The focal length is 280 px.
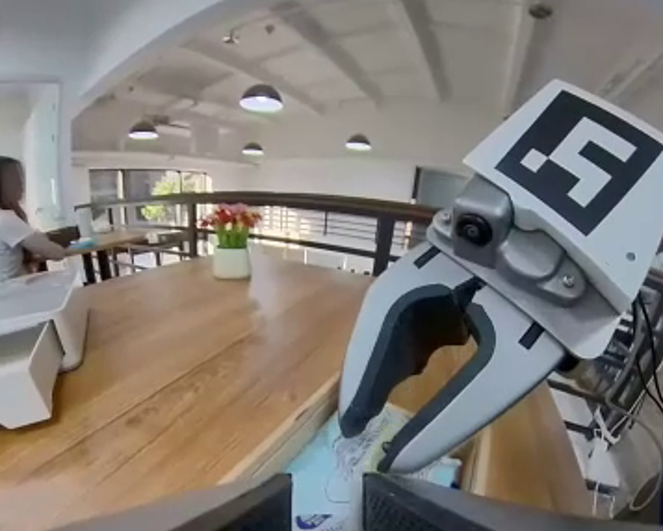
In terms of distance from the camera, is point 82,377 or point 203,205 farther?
point 203,205

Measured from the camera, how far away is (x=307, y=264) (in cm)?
91.3

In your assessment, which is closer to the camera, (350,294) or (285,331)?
(285,331)

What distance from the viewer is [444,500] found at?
0.06 m

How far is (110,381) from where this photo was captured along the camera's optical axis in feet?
0.87

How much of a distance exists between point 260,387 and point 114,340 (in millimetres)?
264

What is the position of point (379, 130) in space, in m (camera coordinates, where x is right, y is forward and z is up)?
(0.976, 5.776, 2.812)

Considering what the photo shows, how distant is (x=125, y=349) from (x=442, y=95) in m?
6.16

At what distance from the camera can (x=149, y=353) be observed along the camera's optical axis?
0.34 metres

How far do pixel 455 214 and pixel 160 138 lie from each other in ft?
22.35

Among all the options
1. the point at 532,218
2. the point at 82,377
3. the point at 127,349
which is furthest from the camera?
the point at 127,349

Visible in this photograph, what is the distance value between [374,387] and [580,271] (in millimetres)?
110

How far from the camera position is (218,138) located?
5.93 m

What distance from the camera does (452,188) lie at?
5812 millimetres

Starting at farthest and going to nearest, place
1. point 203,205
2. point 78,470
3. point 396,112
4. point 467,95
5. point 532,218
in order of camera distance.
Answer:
point 396,112
point 467,95
point 203,205
point 78,470
point 532,218

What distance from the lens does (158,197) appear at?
1.91 m

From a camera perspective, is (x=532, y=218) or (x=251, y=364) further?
(x=251, y=364)

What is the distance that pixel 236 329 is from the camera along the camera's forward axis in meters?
0.43

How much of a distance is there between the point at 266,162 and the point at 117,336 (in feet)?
21.96

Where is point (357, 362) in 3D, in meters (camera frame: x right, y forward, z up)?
(0.014, 0.141, -0.051)

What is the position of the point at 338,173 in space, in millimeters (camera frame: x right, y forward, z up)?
(162, 6266, 2028)

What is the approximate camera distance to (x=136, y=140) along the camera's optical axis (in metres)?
4.99

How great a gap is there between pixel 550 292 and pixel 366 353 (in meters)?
0.09
